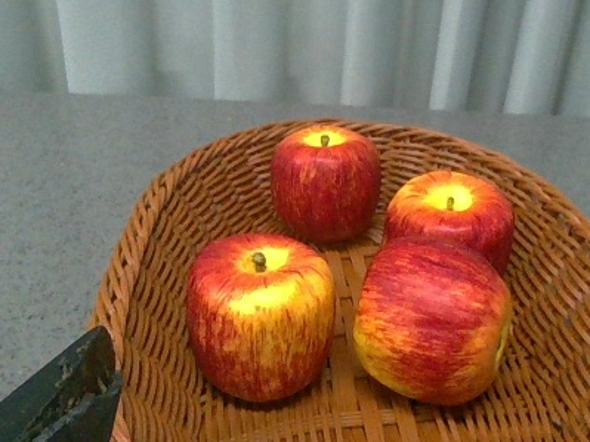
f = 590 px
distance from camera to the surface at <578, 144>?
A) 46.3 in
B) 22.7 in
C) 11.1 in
B
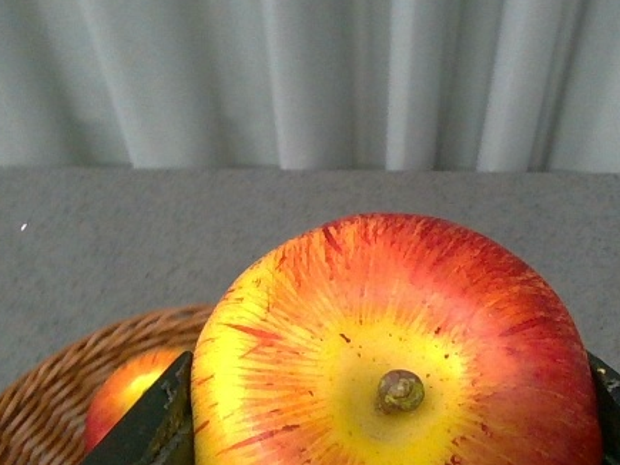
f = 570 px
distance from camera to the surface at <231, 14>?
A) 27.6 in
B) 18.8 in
B
